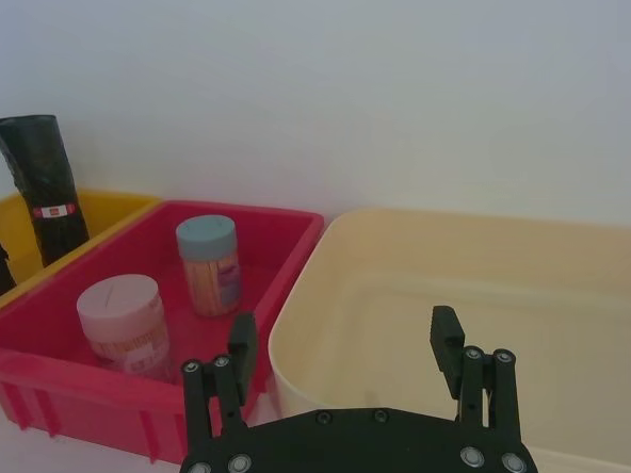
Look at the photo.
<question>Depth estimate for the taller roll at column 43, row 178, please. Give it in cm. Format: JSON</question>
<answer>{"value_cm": 39.1}</answer>
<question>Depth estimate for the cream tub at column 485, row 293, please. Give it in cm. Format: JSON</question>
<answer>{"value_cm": 40.0}</answer>
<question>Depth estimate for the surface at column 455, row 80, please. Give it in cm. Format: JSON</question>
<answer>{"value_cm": 34.3}</answer>
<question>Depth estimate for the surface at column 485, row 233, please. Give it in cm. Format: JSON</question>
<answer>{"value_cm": 38.7}</answer>
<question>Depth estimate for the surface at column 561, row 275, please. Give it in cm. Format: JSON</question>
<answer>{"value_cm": 38.5}</answer>
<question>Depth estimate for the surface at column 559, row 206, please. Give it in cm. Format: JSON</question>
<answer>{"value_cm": 36.5}</answer>
